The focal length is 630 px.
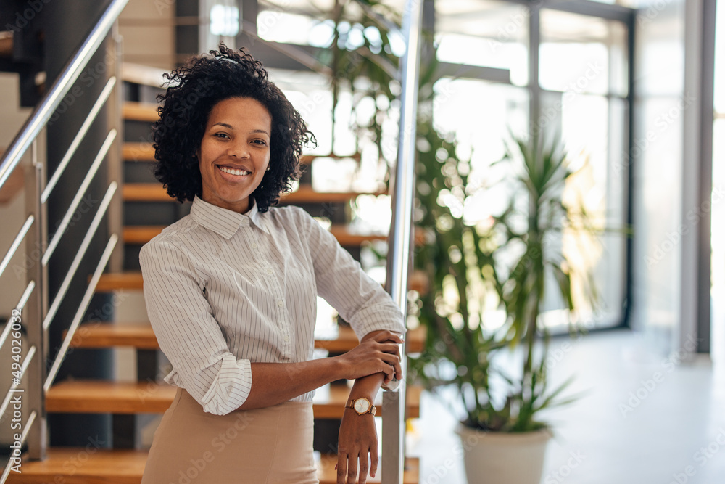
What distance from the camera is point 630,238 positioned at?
6398 mm

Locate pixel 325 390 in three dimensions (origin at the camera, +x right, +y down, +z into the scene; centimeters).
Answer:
(-13, 52, 221)

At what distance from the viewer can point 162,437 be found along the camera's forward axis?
1.21 metres

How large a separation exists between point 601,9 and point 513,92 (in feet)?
4.33

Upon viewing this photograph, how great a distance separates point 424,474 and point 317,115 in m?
2.48

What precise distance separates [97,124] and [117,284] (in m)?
0.61

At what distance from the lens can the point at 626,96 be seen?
636 cm

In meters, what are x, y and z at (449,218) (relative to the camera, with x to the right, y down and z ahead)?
(0.43, -0.12, 3.14)

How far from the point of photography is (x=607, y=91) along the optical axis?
20.8ft

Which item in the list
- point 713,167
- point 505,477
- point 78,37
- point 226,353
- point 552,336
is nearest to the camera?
point 226,353

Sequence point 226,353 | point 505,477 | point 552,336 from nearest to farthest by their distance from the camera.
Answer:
point 226,353
point 505,477
point 552,336

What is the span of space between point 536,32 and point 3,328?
4.99 metres

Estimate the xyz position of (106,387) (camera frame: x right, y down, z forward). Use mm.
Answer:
(-847, 483, 2096)

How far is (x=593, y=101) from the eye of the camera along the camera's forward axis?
6.24 meters

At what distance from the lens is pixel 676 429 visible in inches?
144

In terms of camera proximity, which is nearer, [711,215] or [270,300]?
[270,300]

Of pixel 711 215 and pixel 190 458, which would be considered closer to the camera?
pixel 190 458

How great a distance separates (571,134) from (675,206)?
1.30m

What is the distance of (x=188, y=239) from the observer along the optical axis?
117 cm

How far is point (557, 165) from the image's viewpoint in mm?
2900

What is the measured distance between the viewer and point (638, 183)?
20.3 ft

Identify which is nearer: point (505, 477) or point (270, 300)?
point (270, 300)

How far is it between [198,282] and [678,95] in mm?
5199
